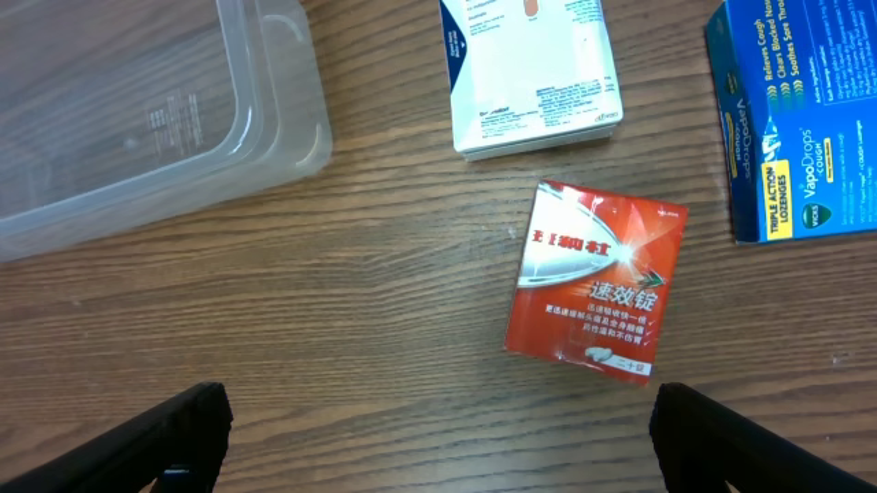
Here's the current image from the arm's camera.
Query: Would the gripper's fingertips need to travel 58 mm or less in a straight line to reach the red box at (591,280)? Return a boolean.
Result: false
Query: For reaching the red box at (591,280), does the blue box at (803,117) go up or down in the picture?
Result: down
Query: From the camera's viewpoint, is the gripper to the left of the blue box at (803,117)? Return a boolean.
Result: true
